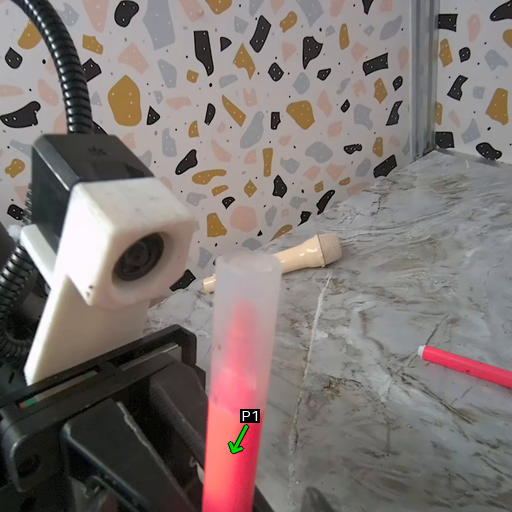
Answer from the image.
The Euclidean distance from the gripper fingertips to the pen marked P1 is 0.017m.
